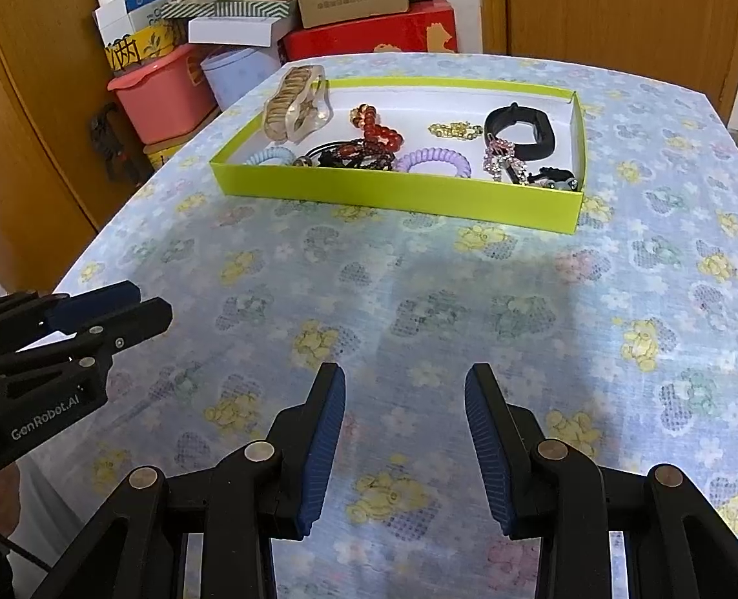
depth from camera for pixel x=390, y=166 0.278 m
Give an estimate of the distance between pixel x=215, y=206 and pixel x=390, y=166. 0.148 m
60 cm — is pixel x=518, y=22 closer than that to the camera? no
